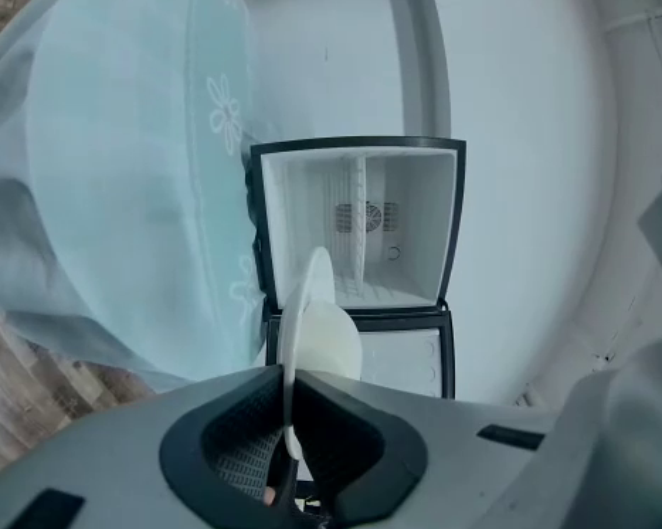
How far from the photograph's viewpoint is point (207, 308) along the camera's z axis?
10.23 inches

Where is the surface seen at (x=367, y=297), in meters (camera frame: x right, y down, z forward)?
(0.096, 0.084, 0.557)

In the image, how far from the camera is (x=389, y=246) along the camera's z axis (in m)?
0.686

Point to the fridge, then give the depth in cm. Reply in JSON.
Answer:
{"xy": [362, 229], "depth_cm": 50.0}

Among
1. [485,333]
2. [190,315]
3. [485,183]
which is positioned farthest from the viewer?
[485,333]

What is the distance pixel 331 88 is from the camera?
78.6 cm

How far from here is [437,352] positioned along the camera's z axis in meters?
0.475

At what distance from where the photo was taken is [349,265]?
707mm

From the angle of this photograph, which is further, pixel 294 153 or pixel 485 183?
pixel 485 183

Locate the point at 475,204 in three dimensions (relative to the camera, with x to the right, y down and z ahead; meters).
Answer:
(0.686, -0.271, 0.923)

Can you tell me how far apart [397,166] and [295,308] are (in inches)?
23.90

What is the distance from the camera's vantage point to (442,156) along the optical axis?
429 millimetres

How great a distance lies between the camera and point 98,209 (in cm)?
9.7

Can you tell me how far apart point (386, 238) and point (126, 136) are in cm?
66.0

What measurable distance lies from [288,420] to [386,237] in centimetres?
63.0

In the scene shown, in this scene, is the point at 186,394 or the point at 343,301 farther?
the point at 343,301

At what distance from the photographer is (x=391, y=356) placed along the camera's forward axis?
1.533ft

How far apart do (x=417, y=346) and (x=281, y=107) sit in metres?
1.019
